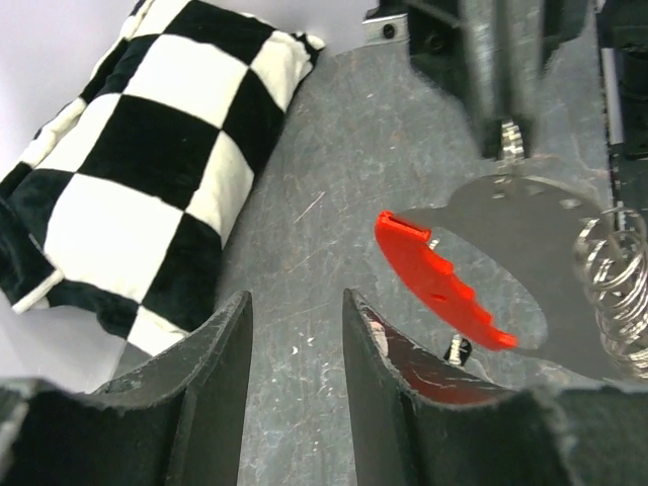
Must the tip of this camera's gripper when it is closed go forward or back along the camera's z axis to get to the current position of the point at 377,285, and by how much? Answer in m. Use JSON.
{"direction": "forward", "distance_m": 0.406}

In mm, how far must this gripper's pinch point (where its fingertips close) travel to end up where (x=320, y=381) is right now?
402

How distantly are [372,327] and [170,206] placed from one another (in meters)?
0.549

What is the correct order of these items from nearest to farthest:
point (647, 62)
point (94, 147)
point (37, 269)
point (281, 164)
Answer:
point (647, 62) < point (37, 269) < point (94, 147) < point (281, 164)

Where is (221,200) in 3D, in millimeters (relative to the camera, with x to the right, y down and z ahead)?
(-155, -63, 652)

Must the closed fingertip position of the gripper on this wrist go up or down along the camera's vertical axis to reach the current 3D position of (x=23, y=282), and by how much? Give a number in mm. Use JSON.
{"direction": "down", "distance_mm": 34}

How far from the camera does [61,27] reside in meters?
0.694

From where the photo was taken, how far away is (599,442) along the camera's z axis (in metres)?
0.031

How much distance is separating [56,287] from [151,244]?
14.4cm

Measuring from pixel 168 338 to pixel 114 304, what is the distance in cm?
9.0

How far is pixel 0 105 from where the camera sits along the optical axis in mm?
611

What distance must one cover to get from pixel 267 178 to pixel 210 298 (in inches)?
9.57

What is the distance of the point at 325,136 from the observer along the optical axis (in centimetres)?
75.7

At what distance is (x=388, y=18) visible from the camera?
17.2 cm

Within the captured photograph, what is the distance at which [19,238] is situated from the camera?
55.2cm

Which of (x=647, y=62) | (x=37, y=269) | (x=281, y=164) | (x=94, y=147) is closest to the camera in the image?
(x=647, y=62)

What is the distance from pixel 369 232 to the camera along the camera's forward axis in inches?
23.80

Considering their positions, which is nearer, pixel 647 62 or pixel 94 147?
pixel 647 62

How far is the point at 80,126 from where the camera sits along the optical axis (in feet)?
2.079

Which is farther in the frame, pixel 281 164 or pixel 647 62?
pixel 281 164

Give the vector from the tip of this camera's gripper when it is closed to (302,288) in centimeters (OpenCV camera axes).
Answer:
(-2.1, 4.4, 46.2)

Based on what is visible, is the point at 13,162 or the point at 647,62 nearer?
the point at 647,62

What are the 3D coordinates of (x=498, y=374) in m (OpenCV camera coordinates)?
(0.171, 0.129, 0.437)

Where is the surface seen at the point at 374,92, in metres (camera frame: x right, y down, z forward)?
(0.085, -0.258, 0.754)

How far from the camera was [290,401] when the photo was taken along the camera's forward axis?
0.529 m

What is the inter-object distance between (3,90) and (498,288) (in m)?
0.727

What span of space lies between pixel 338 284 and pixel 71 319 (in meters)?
0.446
